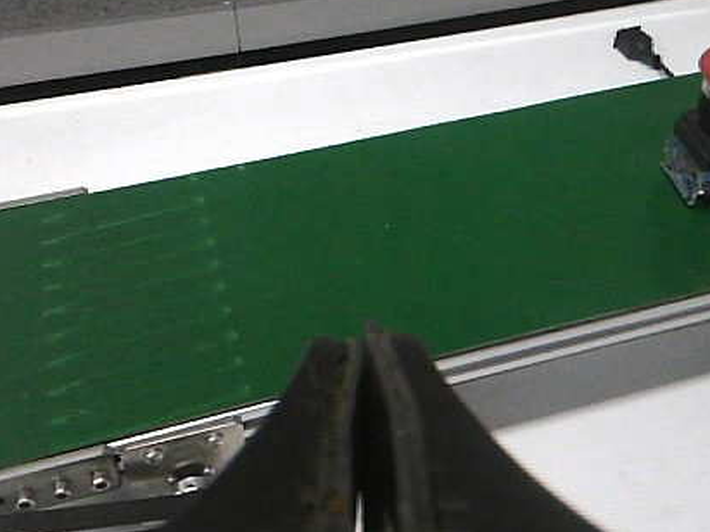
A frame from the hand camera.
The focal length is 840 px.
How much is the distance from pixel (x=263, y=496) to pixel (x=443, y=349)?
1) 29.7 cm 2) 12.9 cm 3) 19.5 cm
1)
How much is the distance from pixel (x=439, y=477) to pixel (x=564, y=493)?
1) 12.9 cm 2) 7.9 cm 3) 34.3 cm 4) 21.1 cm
3)
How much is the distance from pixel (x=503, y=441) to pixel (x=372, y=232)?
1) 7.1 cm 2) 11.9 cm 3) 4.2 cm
2)
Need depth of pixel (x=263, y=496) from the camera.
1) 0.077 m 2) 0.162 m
1)
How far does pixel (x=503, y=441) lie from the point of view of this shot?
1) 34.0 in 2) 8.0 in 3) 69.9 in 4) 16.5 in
4)
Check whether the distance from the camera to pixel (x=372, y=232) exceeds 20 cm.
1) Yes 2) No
1)
